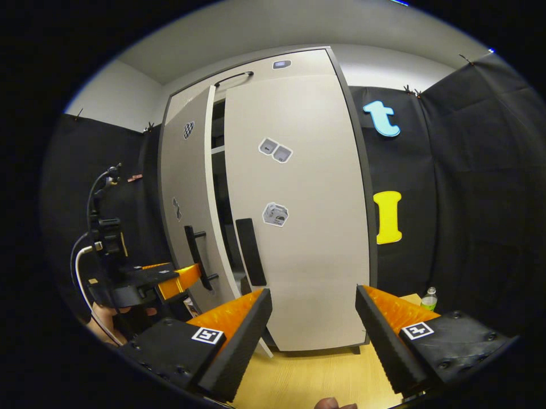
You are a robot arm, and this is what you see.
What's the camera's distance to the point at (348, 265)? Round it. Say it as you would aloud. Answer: Thirty-two centimetres
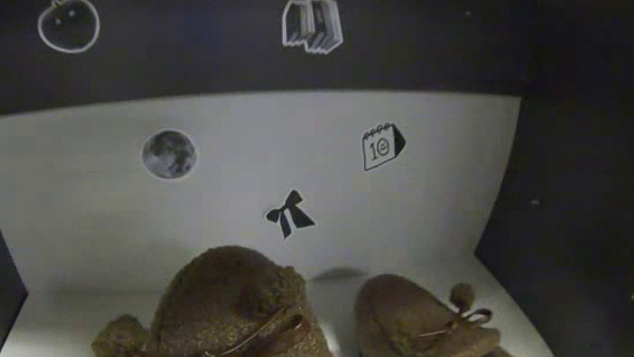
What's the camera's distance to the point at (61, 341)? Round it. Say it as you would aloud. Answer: Twenty-two centimetres
